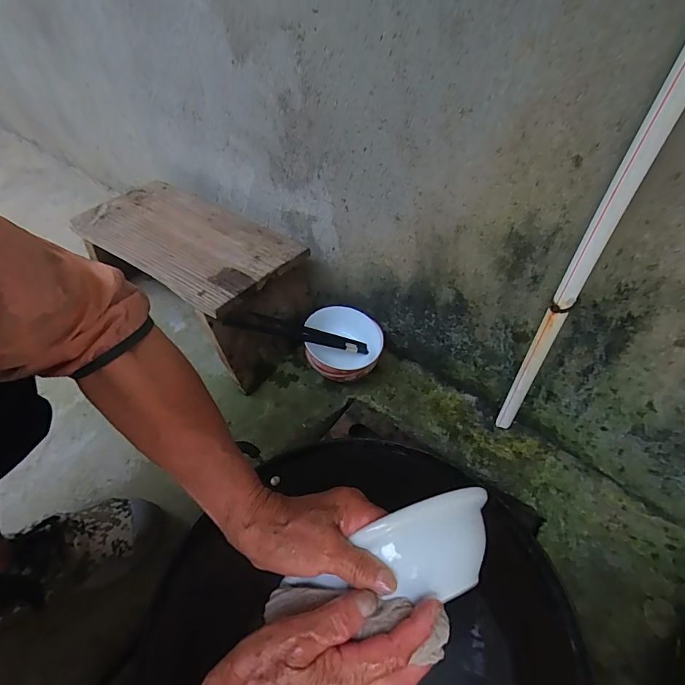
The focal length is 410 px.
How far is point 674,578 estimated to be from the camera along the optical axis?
0.491 meters

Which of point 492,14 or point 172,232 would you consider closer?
point 492,14

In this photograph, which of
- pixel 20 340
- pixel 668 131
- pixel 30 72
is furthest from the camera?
pixel 30 72

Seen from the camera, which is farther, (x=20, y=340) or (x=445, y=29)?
(x=445, y=29)

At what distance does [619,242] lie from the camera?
1.275 feet

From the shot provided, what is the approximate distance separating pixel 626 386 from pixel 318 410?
1.378ft

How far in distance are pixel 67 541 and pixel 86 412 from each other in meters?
0.254

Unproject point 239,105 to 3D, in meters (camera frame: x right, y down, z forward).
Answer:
(-0.162, -0.374, 0.645)

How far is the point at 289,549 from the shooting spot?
0.271m

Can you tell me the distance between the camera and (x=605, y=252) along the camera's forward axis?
40.0 centimetres

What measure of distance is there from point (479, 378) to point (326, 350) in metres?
0.245

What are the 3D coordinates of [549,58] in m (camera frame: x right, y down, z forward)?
(0.175, -0.240, 0.345)

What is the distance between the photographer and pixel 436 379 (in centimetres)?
68.4

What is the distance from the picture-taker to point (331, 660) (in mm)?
253

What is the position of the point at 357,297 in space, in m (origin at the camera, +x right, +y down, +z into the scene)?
(0.026, -0.078, 0.712)

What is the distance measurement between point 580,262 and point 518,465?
0.309 metres

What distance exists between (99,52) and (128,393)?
0.900 metres

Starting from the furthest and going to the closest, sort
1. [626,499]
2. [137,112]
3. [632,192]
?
1. [137,112]
2. [626,499]
3. [632,192]

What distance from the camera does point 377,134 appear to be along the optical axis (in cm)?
49.9

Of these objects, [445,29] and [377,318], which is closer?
[445,29]

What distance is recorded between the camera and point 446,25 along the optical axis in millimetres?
377

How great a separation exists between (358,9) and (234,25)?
0.222m

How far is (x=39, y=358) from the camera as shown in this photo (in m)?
0.283
